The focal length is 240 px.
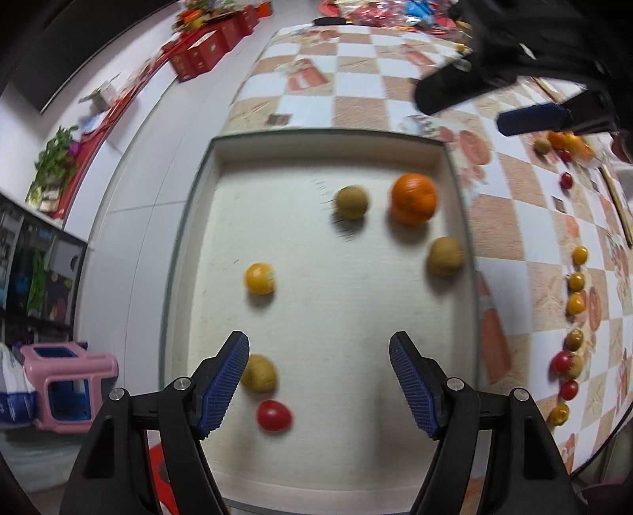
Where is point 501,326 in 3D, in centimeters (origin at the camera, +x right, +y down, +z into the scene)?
(15.3, 4.7, 15.8)

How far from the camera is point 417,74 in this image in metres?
0.25

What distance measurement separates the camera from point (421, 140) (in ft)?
0.57

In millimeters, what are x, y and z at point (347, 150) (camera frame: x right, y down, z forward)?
(25, -107, 198)

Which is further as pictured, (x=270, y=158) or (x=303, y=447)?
(x=270, y=158)

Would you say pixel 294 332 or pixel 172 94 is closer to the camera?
pixel 294 332

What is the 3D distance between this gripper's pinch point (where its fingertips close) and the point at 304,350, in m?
0.04

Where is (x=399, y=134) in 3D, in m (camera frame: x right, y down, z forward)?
(0.068, -0.115, 0.175)

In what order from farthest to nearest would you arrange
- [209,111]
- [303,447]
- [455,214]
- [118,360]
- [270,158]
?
[209,111] > [118,360] > [270,158] > [455,214] > [303,447]

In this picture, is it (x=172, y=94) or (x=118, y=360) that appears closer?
(x=118, y=360)

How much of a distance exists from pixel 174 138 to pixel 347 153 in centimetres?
135.2

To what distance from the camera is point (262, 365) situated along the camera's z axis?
143mm

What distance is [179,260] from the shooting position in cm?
15.9

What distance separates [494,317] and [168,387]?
0.720 feet

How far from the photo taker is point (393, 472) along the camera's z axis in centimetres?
13.3

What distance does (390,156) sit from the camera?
0.651 ft

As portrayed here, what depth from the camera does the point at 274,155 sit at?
0.679ft

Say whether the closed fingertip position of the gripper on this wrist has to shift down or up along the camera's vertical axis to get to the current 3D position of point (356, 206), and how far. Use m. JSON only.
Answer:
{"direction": "up", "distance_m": 0.080}

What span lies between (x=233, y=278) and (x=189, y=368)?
83mm

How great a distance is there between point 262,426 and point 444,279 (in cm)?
16.8

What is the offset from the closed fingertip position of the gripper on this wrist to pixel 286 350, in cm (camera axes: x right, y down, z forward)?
(-2.2, 2.1, 3.3)

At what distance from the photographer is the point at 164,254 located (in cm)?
85.6

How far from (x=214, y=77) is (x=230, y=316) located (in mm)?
1859

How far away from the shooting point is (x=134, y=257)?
0.87 m

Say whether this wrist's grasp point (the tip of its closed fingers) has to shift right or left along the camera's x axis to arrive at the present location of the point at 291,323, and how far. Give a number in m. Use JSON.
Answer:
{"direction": "left", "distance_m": 0.019}

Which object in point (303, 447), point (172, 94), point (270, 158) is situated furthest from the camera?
point (172, 94)

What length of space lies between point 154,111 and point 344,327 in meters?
1.96
